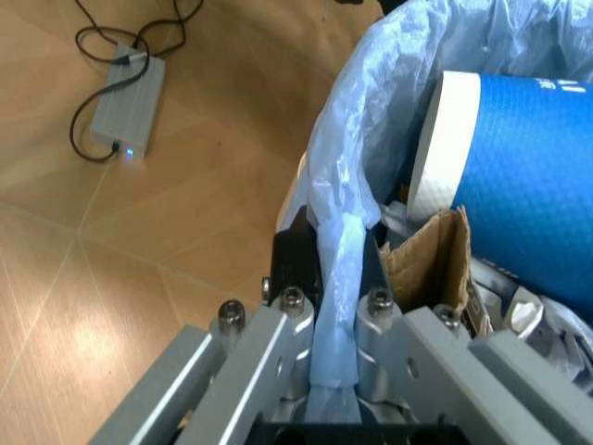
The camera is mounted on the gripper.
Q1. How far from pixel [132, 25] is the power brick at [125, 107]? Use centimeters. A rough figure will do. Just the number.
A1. 27

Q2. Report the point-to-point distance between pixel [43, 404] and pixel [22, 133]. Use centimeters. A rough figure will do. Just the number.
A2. 50

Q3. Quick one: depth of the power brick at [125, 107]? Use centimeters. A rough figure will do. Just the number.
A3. 84

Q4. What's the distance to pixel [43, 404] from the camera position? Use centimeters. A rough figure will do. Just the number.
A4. 62

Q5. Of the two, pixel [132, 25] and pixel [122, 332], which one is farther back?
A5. pixel [132, 25]

